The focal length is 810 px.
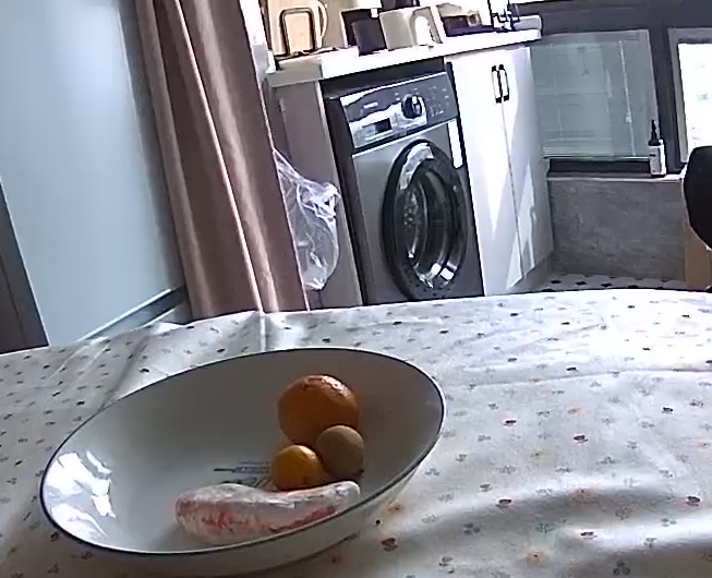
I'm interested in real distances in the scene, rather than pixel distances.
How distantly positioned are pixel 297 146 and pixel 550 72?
4.975 feet

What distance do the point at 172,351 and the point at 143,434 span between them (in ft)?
0.577

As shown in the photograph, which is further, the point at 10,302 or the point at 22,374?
the point at 10,302

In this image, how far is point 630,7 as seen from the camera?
2704 mm

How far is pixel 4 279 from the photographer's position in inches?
46.76

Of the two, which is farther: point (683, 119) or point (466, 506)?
point (683, 119)

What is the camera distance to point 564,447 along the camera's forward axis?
0.413m

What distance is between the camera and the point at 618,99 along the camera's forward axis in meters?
2.891

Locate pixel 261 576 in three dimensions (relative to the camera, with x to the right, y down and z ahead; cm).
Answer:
(-4.3, 12.8, 34.7)

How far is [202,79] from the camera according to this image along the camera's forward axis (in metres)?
1.403

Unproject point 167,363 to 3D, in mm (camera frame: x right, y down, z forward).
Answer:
(-144, 55, 612)

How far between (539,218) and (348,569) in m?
2.696

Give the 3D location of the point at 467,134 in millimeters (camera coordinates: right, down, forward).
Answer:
(331, -469, 2406)

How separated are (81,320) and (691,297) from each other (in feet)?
3.183

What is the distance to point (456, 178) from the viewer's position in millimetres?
2313

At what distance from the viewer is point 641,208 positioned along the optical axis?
9.186 ft

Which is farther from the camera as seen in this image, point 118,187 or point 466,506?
point 118,187

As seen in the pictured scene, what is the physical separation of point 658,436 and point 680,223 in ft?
8.261

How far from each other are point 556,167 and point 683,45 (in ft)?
2.257

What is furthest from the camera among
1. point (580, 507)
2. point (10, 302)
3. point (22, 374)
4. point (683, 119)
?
point (683, 119)

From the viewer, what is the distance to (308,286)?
176.1 centimetres

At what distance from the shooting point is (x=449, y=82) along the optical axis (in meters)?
2.297

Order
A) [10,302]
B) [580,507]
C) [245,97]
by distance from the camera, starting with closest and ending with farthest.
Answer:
[580,507], [10,302], [245,97]
